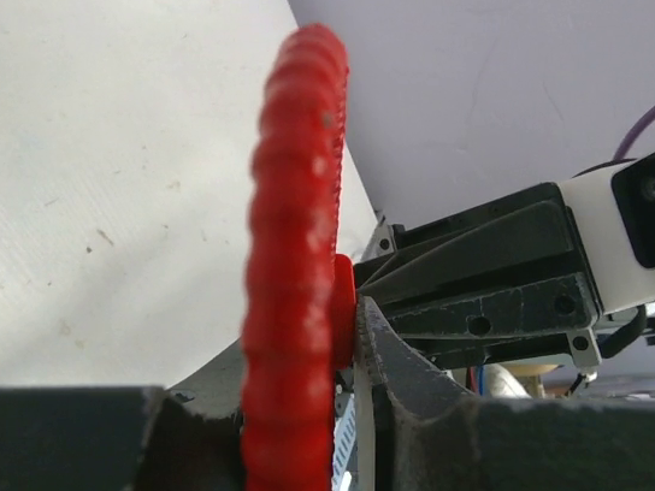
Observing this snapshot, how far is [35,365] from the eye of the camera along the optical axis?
0.26m

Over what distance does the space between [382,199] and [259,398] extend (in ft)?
2.51

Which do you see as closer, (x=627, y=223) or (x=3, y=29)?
(x=627, y=223)

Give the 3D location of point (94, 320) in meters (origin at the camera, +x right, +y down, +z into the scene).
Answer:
(-0.145, 0.047, 0.292)

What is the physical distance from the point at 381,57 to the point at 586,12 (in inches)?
10.80

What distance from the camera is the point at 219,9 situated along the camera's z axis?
50.0cm

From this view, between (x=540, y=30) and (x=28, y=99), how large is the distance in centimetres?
61.5

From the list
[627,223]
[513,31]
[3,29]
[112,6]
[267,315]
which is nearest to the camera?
[267,315]

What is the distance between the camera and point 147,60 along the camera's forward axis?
15.20 inches

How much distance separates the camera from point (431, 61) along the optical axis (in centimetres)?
68.8

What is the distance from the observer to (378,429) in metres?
0.07

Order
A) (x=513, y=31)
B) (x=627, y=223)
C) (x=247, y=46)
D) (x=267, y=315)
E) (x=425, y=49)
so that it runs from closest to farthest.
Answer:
(x=267, y=315) < (x=627, y=223) < (x=247, y=46) < (x=513, y=31) < (x=425, y=49)

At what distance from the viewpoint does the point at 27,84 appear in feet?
0.94

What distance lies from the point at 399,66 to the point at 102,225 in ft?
1.74

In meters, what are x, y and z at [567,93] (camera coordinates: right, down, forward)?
(0.336, -0.213, 0.657)

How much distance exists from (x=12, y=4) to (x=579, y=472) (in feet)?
1.22

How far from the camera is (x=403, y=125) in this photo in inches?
29.26

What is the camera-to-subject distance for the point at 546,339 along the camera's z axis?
0.688 ft

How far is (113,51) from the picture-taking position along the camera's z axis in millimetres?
355

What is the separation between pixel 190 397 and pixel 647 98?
0.76 m

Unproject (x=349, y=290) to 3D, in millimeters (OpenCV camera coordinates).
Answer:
(6, 13, 134)

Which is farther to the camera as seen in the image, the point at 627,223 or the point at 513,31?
the point at 513,31

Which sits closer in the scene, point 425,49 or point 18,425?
point 18,425
